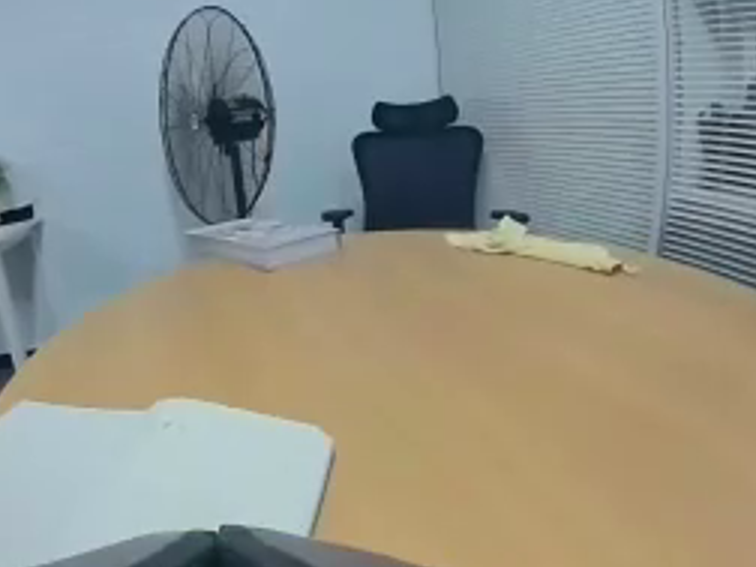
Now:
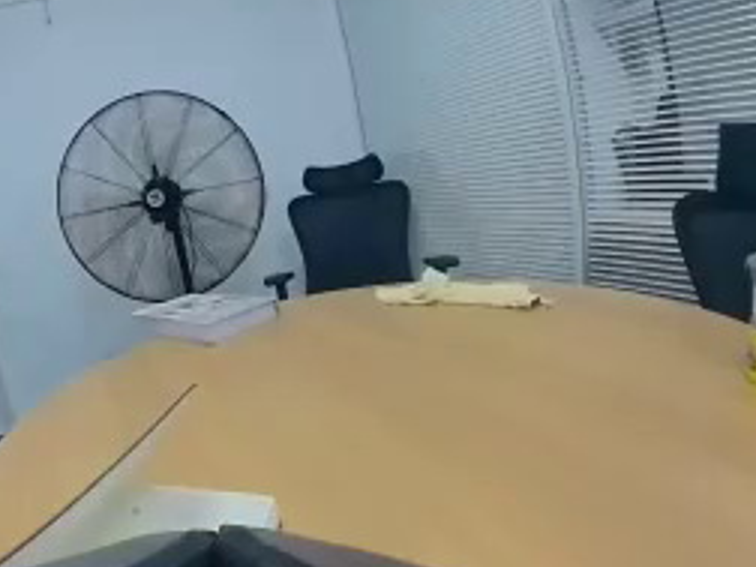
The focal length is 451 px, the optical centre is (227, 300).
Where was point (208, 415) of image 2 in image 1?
[260, 342]
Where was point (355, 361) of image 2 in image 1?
[420, 304]
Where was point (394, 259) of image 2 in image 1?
[460, 208]
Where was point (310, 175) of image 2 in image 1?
[379, 111]
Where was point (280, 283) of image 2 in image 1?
[338, 219]
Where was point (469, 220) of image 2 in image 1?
[543, 178]
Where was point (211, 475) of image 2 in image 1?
[262, 405]
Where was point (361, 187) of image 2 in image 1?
[432, 129]
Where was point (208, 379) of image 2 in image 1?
[261, 305]
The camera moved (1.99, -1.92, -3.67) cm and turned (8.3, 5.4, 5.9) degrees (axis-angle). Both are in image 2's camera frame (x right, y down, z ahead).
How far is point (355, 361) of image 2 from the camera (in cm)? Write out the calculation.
In image 1: (420, 304)
Lens distortion: too large to triangulate
Depth by eye ≈ 57.8 cm
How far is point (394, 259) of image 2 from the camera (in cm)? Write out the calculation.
In image 1: (460, 208)
Lens distortion: too large to triangulate
Depth by eye ≈ 174.0 cm
